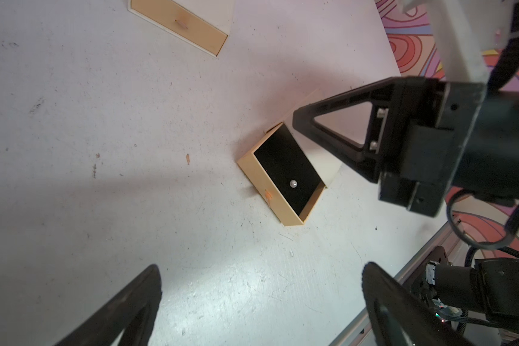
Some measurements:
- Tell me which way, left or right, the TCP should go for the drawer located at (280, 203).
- My answer: right.
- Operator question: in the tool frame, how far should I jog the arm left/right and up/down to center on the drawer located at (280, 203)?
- Move the gripper 0.022 m to the right and 0.040 m down.
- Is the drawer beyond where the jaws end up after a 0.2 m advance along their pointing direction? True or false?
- false
